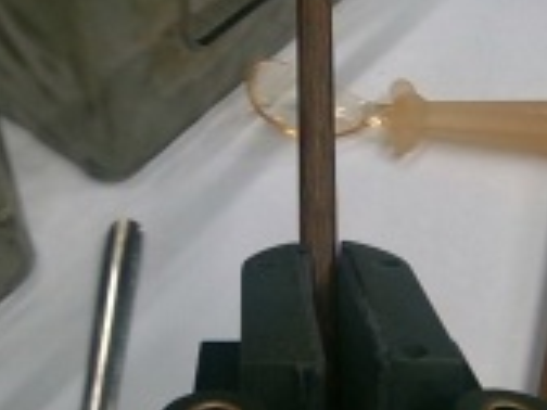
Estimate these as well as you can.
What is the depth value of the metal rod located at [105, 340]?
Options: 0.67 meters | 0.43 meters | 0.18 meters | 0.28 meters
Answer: 0.18 meters
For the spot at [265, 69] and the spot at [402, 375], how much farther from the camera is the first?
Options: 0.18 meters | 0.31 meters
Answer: 0.18 meters
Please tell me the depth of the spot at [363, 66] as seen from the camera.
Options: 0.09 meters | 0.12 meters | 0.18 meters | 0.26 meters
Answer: 0.26 meters
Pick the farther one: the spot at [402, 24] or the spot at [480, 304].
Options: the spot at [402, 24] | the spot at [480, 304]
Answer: the spot at [402, 24]
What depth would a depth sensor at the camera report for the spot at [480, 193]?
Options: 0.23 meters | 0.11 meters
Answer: 0.23 meters
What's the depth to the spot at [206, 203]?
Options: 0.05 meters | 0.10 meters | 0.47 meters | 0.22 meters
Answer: 0.22 meters
